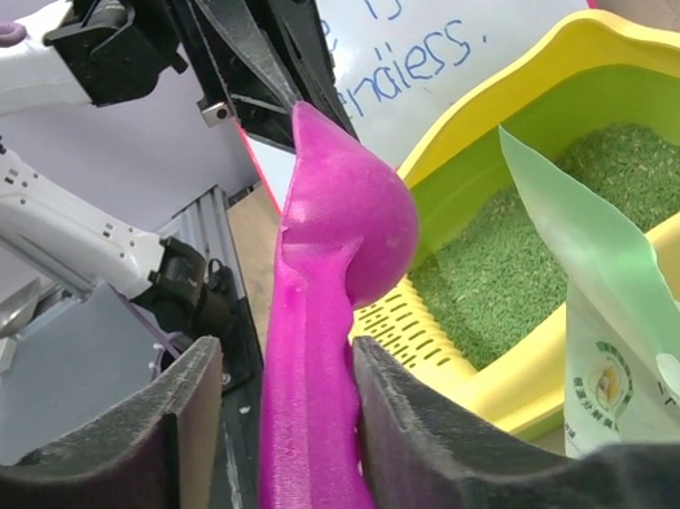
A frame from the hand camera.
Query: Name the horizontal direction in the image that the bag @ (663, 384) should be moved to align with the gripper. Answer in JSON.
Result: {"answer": "left"}
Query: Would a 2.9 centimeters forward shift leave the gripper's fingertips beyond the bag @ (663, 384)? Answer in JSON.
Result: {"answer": true}
